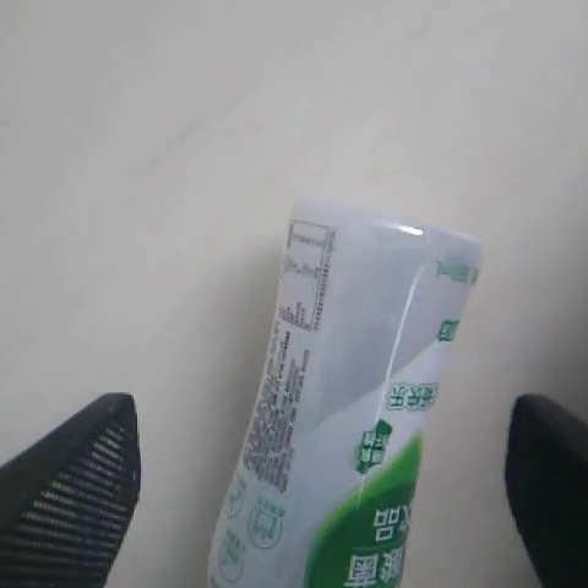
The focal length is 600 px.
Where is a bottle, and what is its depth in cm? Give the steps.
Pixel: (348, 369)
Opposite edges: (257, 391), (421, 431)
Apparent size = √((421 - 257)² + (431 - 391)²) = 169 px
True size ≈ 5.3 cm
Depth = focal length · true size / apparent size = 600 · 5.3 / 169 = 18.8 cm
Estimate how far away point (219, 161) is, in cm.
24.5
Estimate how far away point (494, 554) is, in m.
0.225
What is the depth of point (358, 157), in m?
0.233
